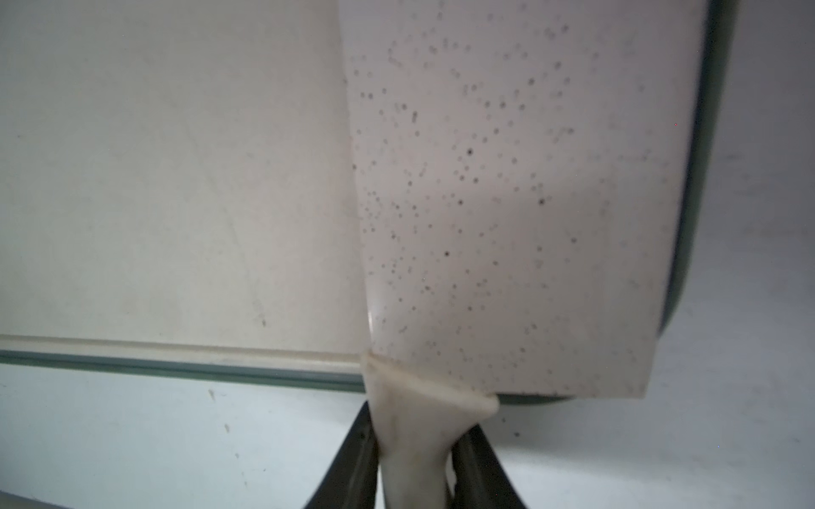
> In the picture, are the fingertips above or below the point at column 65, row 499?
above
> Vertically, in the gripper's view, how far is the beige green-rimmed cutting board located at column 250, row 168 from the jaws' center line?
72 mm up
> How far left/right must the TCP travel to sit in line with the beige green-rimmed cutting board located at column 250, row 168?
46 mm left
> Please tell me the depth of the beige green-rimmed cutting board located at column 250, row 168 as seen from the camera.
83 mm
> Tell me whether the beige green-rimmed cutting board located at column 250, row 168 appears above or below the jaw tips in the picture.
above
